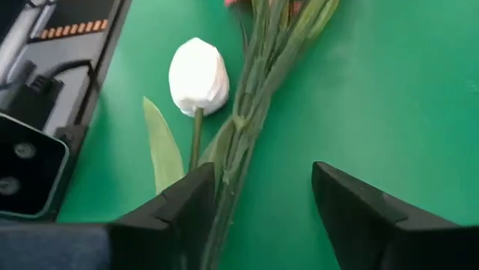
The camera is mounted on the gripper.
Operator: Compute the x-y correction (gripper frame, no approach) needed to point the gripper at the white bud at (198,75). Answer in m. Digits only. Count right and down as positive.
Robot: (-0.032, -0.039)
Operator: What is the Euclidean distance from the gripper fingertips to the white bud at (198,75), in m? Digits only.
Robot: 0.064
